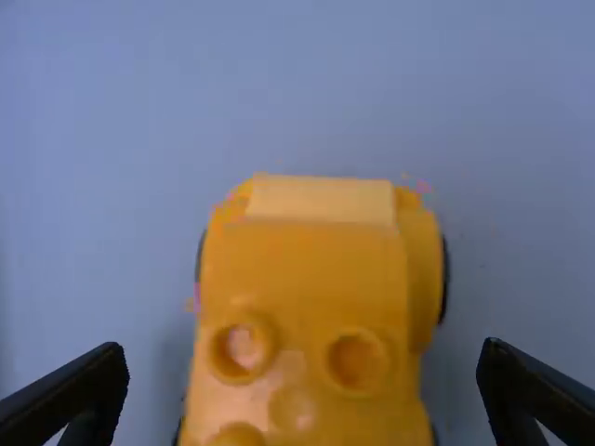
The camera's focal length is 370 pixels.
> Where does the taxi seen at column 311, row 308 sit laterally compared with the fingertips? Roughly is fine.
Right 2 millimeters
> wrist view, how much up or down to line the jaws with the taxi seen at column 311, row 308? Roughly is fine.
Up 29 millimeters
